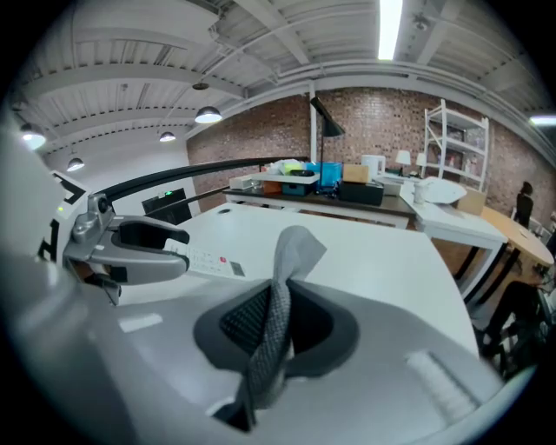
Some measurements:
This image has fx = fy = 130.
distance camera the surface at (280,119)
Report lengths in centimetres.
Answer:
~253.3 cm
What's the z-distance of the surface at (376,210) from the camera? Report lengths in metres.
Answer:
~0.484 m
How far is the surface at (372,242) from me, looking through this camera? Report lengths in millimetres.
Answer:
~269 mm
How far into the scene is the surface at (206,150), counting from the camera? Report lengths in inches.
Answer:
~163.8 in
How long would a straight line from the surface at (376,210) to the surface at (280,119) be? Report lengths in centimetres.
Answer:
~300.1 cm
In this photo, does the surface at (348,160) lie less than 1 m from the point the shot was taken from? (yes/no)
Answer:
no
